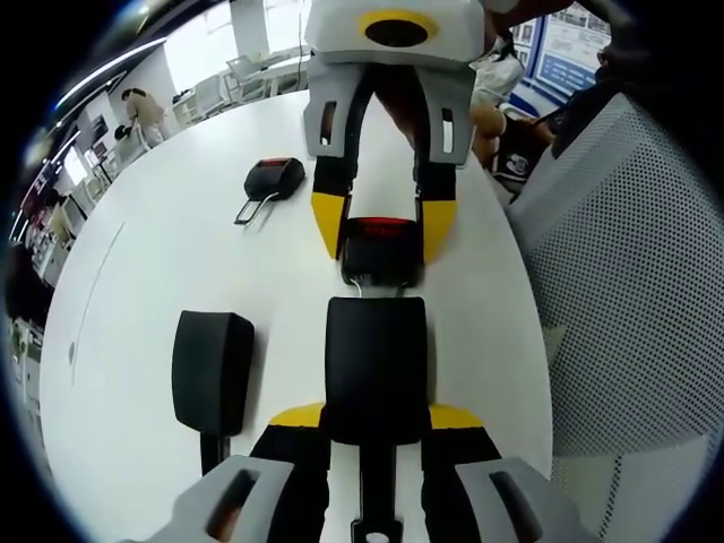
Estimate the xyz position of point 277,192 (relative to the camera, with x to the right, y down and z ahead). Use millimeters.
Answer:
(-89, -90, 199)

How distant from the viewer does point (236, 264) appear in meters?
0.17

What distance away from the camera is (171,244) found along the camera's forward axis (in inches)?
7.46

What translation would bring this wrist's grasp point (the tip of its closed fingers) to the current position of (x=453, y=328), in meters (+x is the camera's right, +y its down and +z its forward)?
(0.048, -0.033, 0.032)

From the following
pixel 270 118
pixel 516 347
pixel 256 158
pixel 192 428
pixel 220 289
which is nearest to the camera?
pixel 192 428

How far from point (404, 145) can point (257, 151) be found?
0.657 ft

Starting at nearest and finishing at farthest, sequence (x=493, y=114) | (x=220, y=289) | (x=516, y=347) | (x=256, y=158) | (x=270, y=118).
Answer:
1. (x=516, y=347)
2. (x=220, y=289)
3. (x=256, y=158)
4. (x=270, y=118)
5. (x=493, y=114)

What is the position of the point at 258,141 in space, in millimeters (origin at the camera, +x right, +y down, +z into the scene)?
(-173, -222, 282)

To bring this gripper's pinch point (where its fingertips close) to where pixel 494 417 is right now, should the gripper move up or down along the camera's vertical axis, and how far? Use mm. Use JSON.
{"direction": "down", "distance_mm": 21}

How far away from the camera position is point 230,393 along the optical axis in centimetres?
10.9

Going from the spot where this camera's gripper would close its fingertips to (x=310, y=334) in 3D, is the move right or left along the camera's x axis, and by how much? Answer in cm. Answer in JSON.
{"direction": "left", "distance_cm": 4.3}

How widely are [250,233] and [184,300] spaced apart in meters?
0.08

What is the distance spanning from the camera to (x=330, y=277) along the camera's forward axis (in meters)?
0.17

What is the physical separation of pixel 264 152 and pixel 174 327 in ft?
0.81

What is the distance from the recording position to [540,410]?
4.63 inches

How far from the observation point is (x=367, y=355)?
112mm

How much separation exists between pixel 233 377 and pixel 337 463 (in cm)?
7.7

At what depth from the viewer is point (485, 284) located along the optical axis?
16.2 cm

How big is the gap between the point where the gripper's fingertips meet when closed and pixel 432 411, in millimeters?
31

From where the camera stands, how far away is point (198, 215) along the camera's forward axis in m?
0.21

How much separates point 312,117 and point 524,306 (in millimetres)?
192

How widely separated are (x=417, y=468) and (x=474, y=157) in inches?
12.40

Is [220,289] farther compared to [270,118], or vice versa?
[270,118]

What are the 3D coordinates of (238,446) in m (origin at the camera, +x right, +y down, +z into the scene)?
(-0.086, 0.100, 0.110)

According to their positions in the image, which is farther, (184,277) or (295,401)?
(184,277)

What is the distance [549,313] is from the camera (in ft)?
0.54

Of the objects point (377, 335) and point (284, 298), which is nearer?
point (377, 335)
